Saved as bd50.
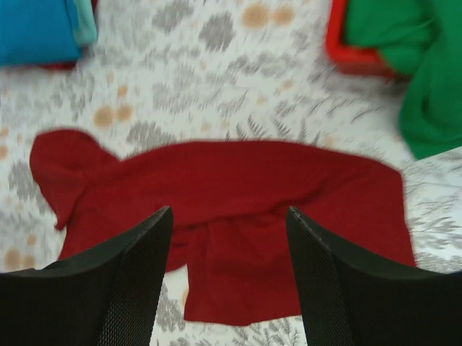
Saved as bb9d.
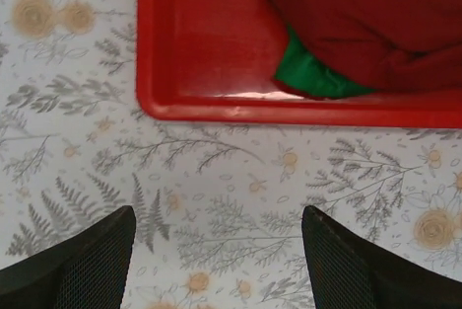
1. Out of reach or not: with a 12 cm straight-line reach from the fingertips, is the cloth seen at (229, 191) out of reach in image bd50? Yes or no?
Yes.
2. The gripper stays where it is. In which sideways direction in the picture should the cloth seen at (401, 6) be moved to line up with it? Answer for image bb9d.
Left.
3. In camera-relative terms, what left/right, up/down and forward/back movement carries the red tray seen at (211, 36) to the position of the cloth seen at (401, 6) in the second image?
Right 14.4 cm, up 0.3 cm, back 6.2 cm.
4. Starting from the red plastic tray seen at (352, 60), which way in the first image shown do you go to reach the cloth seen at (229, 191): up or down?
Down.
